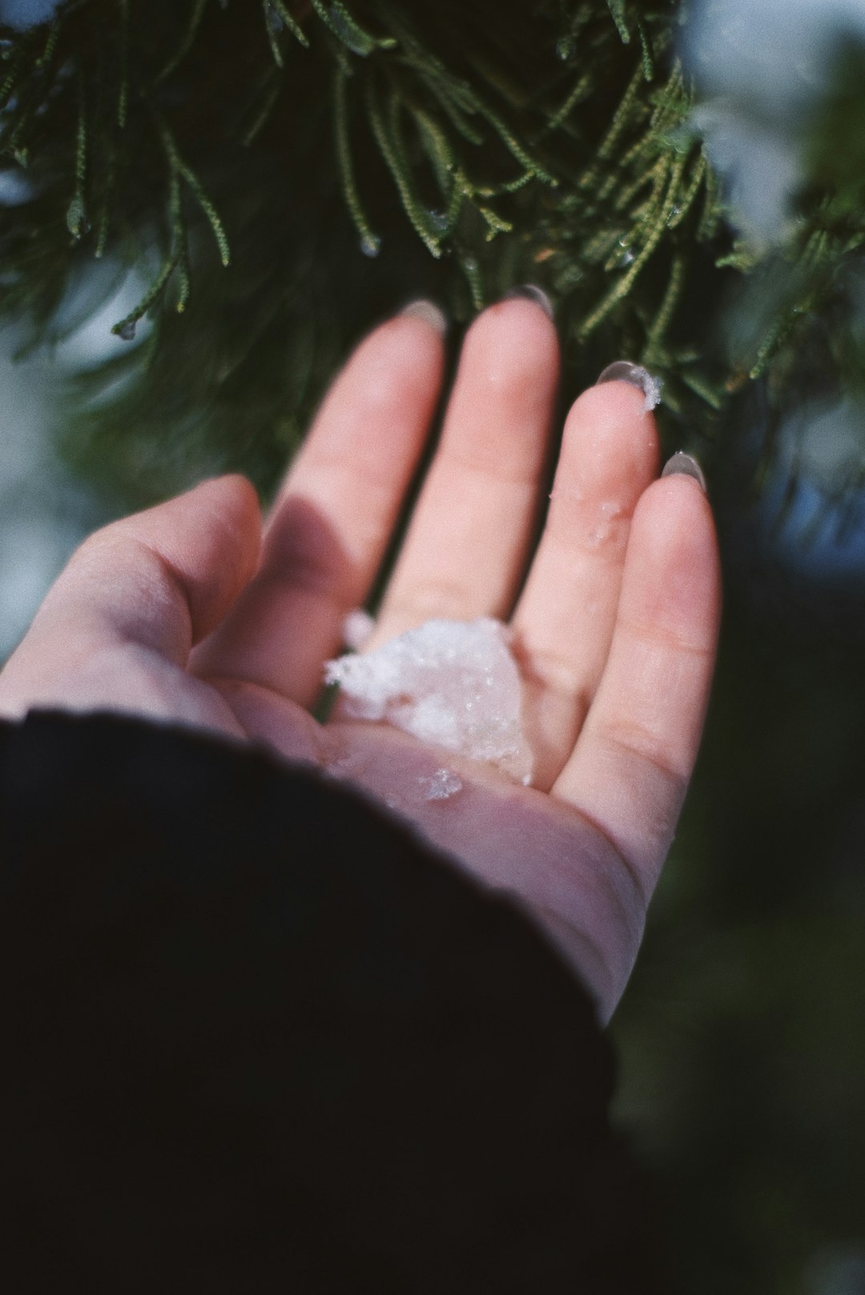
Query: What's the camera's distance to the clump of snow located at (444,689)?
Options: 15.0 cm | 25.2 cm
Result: 15.0 cm
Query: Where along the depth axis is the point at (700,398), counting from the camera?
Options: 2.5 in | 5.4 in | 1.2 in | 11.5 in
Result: 5.4 in
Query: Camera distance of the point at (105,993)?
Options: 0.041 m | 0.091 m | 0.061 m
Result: 0.091 m
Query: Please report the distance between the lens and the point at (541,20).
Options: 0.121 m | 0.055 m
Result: 0.121 m
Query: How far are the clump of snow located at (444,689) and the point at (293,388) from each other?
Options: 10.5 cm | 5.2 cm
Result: 5.2 cm
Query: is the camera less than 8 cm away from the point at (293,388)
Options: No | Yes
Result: No
